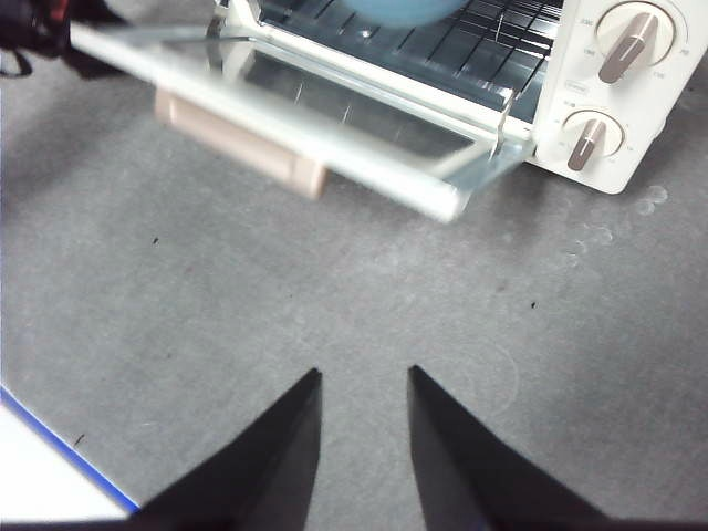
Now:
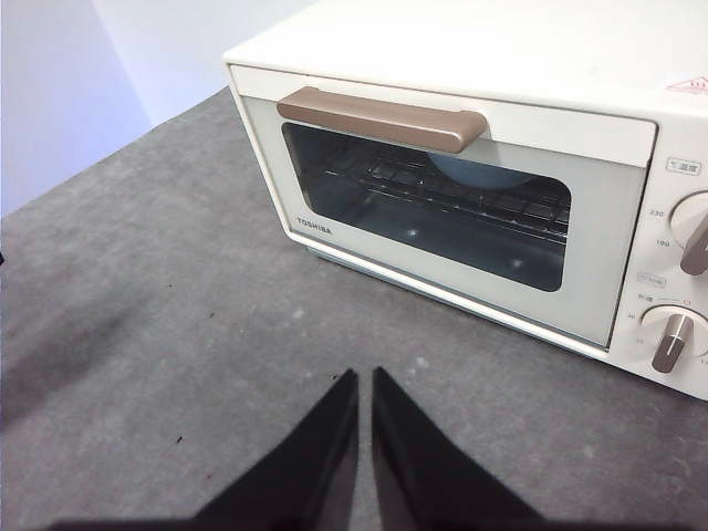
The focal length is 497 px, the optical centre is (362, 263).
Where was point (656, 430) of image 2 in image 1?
[565, 219]
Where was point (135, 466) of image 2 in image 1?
[120, 264]
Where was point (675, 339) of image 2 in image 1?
[588, 141]
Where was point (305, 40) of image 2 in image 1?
out of view
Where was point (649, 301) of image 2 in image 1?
[572, 107]
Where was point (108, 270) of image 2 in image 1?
[47, 78]
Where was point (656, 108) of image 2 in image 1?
out of view
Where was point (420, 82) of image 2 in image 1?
out of view
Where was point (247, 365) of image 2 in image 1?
[209, 174]
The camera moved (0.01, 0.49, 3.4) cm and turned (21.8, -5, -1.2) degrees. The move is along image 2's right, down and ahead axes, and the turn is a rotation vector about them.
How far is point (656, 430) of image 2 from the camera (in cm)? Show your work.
In image 1: (565, 219)
Lens distortion: small
Without the rotation = (565, 219) rotated by (-21.8, 5, 1.2) degrees = (627, 420)
Parallax in x = 627 − 656 = -29 px
Pixels from centre = 627 − 362 = 265 px
Depth = (focal length × move right − pixels from centre × move ahead) ÷ parallax = (497 × 0.01 − 265 × 3.4) ÷ (-29) = (4.97 − 901) ÷ (-29) = -896.03 ÷ (-29) = 30.9 cm
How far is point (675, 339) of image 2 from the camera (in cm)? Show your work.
In image 1: (588, 141)
Lens distortion: small
Without the rotation = (588, 141) rotated by (-21.8, 5, 1.2) degrees = (639, 337)
Parallax in x = 639 − 675 = -36 px
Pixels from centre = 639 − 362 = 277 px
Depth = (focal length × move right − pixels from centre × move ahead) ÷ parallax = (497 × 0.01 − 277 × 3.4) ÷ (-36) = (4.97 − 941.8) ÷ (-36) = -936.83 ÷ (-36) = 26.0 cm
